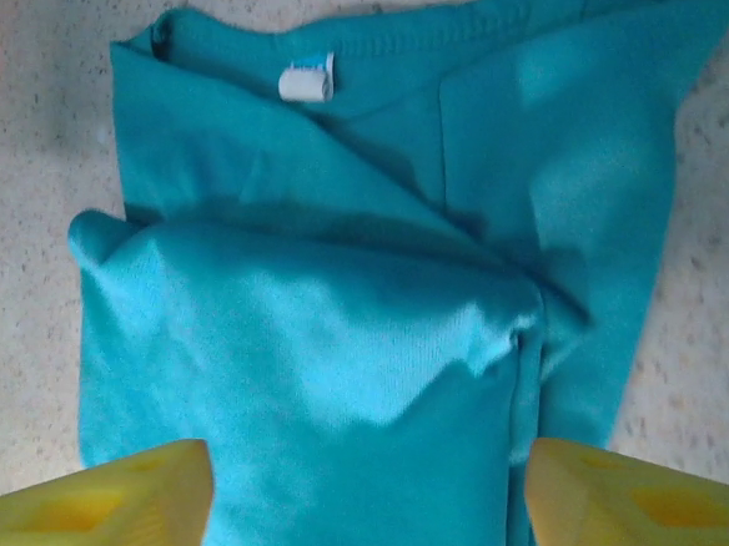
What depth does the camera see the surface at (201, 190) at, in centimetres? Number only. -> 20.4
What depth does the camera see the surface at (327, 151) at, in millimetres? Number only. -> 175
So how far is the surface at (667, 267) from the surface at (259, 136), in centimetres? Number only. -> 14.7
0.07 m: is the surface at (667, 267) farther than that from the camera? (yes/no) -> yes
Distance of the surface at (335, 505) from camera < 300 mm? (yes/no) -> yes
